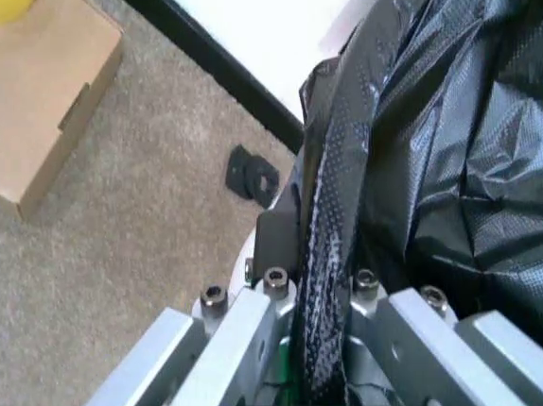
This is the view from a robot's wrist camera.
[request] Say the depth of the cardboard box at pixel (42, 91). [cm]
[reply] About 30.5cm.
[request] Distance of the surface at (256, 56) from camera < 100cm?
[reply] Yes.
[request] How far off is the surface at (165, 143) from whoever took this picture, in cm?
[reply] 42.5cm from the camera.
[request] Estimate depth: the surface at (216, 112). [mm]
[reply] I'd say 479mm.
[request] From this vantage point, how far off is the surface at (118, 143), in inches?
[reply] Around 15.5in.
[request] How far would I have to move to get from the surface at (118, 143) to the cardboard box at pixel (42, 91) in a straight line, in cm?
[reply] approx 9.7cm
